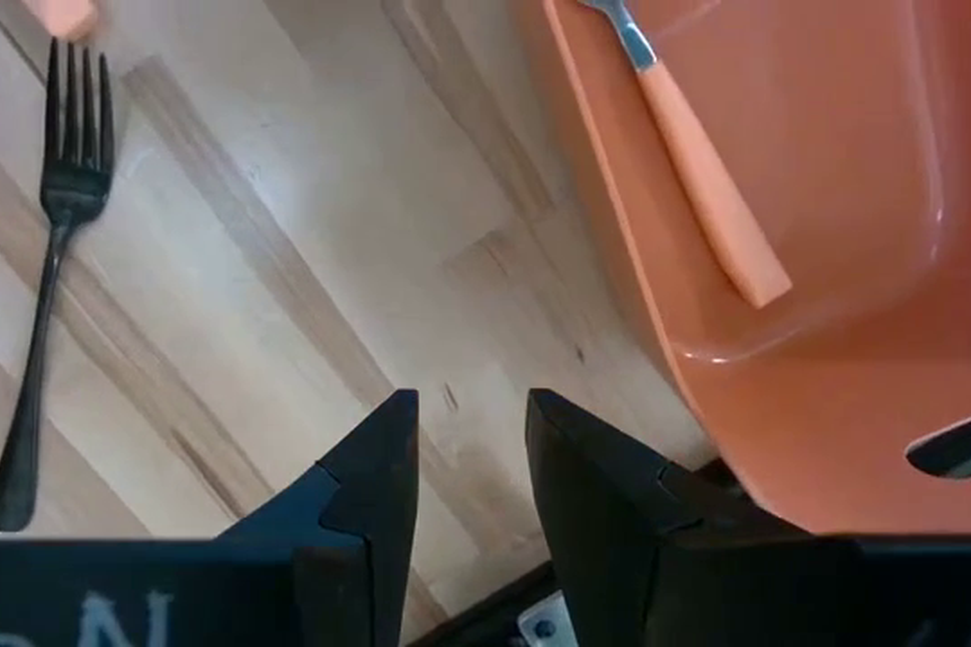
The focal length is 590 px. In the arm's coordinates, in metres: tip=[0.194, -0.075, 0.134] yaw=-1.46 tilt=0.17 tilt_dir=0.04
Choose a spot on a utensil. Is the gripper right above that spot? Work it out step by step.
Utensil: pixel (743, 250)
Going straight down, the gripper lands at: (453, 301)
Gap right in the picture ≈ 0.120 m
Gap up in the picture ≈ 0.022 m
Picture right, in the arm's axes = (cos(yaw), sin(yaw)) = (cos(-1.46), sin(-1.46)) = (0.111, -0.994)
Picture up, in the arm's axes = (-sin(yaw), cos(yaw)) = (0.994, 0.111)
Move = gap right · picture right + gap up · picture up = 0.120 · (0.111, -0.994) + 0.022 · (0.994, 0.111) = (0.035, -0.117) m
Target = tip + move = (0.194, -0.075) + (0.035, -0.117) = (0.229, -0.192) m
Length of the move = √(0.035² + (-0.117)²) = 0.122 m
Lined up (within 0.02 m)? 0.122 ≥ 0.02, so no
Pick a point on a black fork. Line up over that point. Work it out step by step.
Black fork: pixel (80, 142)
Going straight down, the gripper lands at: (453, 301)
Gap right in the picture ≈ -0.144 m
Gap up in the picture ≈ 0.064 m
Picture right, in the arm's axes = (cos(yaw), sin(yaw)) = (cos(-1.46), sin(-1.46)) = (0.111, -0.994)
Picture up, in the arm's axes = (-sin(yaw), cos(yaw)) = (0.994, 0.111)
Move = gap right · picture right + gap up · picture up = -0.144 · (0.111, -0.994) + 0.064 · (0.994, 0.111) = (0.048, 0.150) m
Target = tip + move = (0.194, -0.075) + (0.048, 0.150) = (0.242, 0.075) m
Length of the move = √(0.048² + 0.150²) = 0.157 m
Lined up already (within 0.02 m)? 0.157 ≥ 0.02, so no
